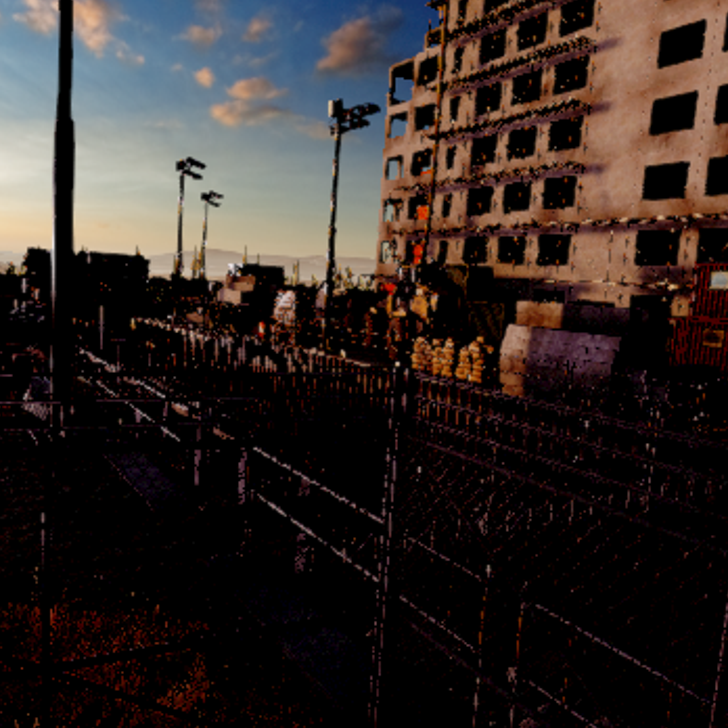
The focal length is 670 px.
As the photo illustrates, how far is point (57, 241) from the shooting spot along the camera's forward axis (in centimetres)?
1161

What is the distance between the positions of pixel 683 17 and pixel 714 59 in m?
3.70

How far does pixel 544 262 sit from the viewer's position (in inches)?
2039

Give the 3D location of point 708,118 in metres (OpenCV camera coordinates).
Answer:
(19.73, -14.24, 40.21)

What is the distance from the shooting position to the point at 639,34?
43716mm

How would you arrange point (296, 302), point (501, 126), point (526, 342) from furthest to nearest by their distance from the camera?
point (501, 126)
point (296, 302)
point (526, 342)

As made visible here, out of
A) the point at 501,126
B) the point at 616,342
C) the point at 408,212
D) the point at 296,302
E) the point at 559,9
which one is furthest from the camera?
the point at 408,212

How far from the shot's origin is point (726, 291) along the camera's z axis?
31.4 m

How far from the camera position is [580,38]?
45191 millimetres

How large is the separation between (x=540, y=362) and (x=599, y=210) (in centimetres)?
2945

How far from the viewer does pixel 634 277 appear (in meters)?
44.1

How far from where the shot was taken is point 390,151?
65.3 m

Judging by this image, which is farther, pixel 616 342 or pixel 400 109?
pixel 400 109

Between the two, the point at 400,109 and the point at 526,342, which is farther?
the point at 400,109

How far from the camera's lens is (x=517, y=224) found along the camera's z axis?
4978 centimetres

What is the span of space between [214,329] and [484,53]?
111 feet

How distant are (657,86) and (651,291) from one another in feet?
41.4

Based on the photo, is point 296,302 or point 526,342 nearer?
point 526,342

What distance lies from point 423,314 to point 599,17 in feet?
101

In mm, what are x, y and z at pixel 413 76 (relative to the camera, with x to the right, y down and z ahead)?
(4640, -28501, 66801)

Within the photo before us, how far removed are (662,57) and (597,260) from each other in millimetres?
12980

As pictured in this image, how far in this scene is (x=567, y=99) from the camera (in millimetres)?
48197

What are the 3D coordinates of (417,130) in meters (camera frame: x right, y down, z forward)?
(5.14, -23.51, 67.95)
